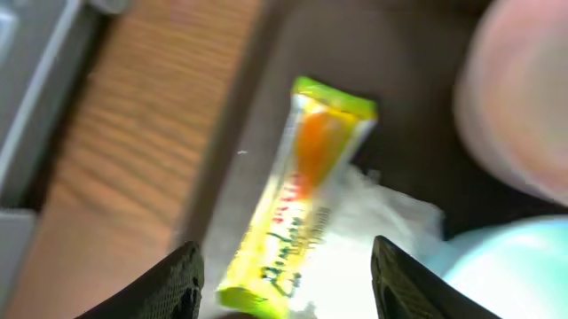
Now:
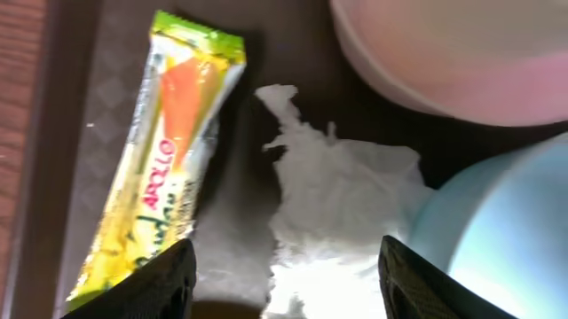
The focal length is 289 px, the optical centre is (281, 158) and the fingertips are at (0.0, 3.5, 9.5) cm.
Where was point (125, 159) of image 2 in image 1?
[269, 186]
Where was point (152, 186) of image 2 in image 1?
[279, 209]
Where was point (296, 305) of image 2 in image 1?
out of view
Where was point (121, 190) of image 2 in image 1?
[263, 210]
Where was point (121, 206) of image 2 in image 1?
[261, 222]
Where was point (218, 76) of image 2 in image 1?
[348, 128]
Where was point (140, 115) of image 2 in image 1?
[282, 154]
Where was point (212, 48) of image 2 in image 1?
[344, 106]
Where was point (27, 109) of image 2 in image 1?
[206, 135]
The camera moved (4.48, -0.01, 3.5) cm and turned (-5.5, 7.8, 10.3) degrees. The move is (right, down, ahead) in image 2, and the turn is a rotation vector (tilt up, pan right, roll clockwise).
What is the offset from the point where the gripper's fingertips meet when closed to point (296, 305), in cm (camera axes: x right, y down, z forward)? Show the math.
In image 1: out of view, so can't triangulate
Estimated depth ≈ 13.6 cm
Right of the camera = (x − centre x) × depth / focal length = (296 − 281) × 13.6 / 289 = 0.7 cm
Down from the camera = (y − centre y) × depth / focal length = (305 − 158) × 13.6 / 289 = 6.9 cm
Offset = (right, down, depth) − fingertips = (0.7, 6.9, 13.6) − (0.0, 3.5, 9.5) = (0.7, 3.4, 4.1) cm
Between the fingers? no
